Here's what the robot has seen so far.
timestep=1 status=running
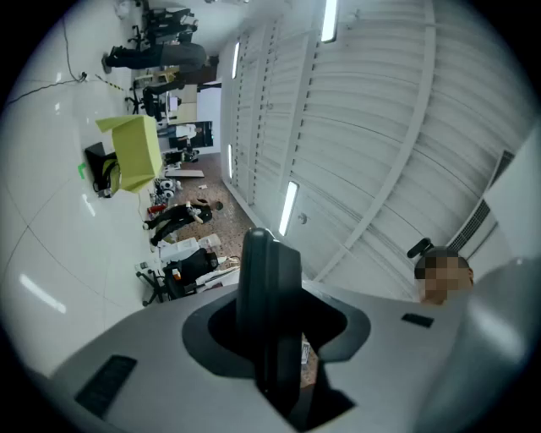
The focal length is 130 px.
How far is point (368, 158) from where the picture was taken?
About 132 cm
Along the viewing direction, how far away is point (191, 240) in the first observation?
About 261 cm
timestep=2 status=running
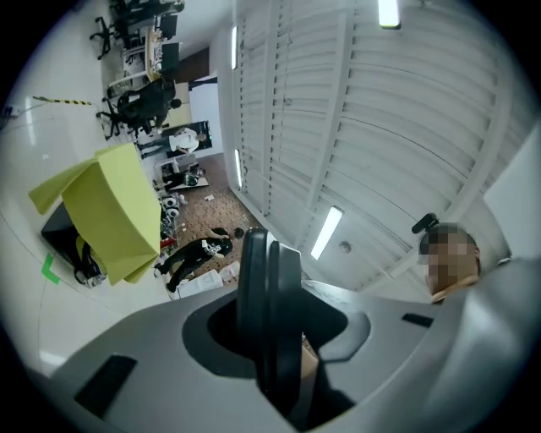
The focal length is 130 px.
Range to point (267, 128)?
About 243 cm
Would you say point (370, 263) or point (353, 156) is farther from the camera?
Point (370, 263)
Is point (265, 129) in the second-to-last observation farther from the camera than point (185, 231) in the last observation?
No
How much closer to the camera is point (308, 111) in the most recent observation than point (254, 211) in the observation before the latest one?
295 cm
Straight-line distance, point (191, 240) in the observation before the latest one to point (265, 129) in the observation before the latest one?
About 319 cm
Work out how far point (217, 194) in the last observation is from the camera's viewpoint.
About 483 cm
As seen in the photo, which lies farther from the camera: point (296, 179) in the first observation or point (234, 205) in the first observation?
Point (234, 205) in the first observation
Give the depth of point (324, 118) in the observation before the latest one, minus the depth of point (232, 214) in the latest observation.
-251 cm
